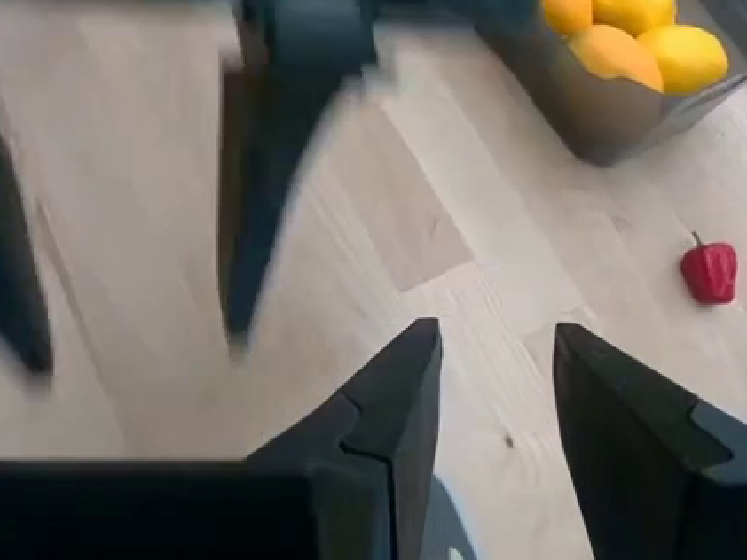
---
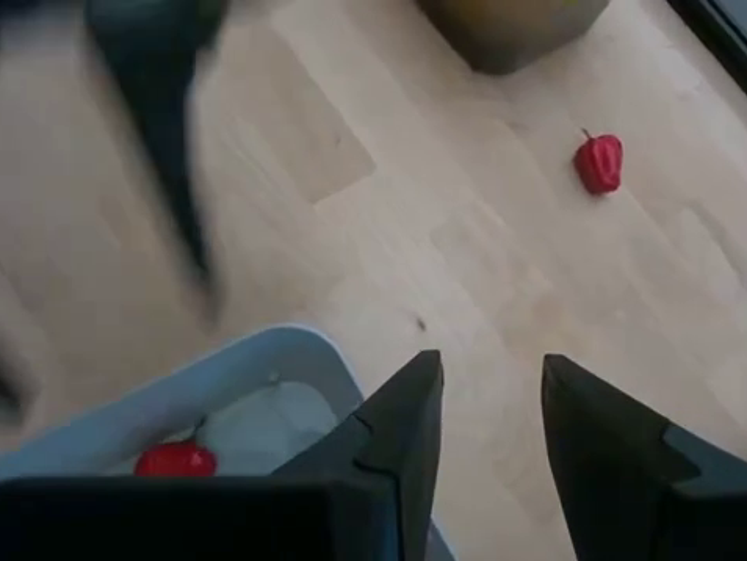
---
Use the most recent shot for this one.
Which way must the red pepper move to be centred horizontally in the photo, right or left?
left

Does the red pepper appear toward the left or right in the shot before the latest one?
right

